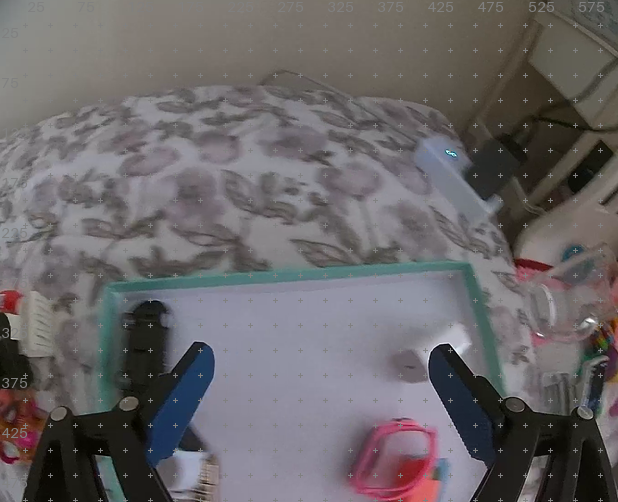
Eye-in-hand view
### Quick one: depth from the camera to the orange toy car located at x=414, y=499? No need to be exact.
125 mm

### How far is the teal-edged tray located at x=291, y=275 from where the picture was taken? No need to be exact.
194 mm

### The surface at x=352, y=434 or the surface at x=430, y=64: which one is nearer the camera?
The surface at x=352, y=434

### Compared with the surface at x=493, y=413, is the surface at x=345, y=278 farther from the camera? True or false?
True

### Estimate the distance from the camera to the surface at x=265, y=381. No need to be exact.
178 mm

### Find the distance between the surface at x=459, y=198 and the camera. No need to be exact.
279 mm

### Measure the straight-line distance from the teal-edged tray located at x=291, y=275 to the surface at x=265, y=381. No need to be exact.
76 mm

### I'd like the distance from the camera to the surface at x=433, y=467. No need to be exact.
140 mm

